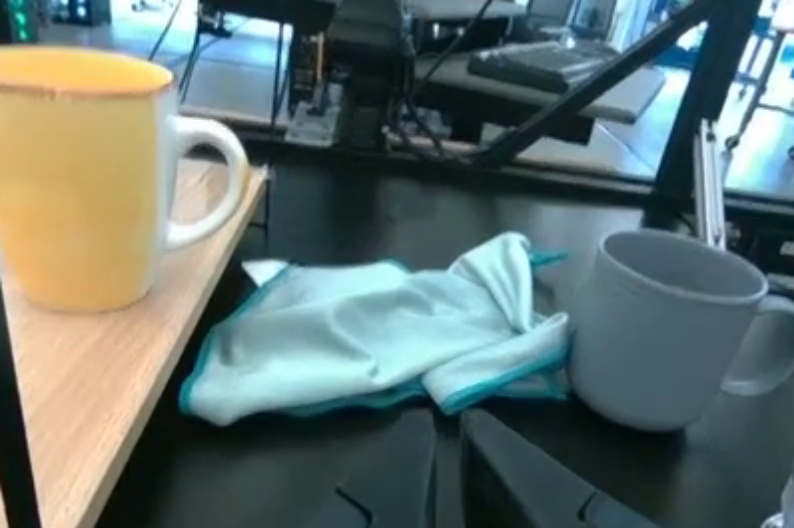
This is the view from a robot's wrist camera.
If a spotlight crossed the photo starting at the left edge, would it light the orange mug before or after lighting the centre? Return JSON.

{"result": "before"}

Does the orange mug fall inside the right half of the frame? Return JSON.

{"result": "no"}

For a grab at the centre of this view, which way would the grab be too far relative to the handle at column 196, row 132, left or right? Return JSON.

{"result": "right"}

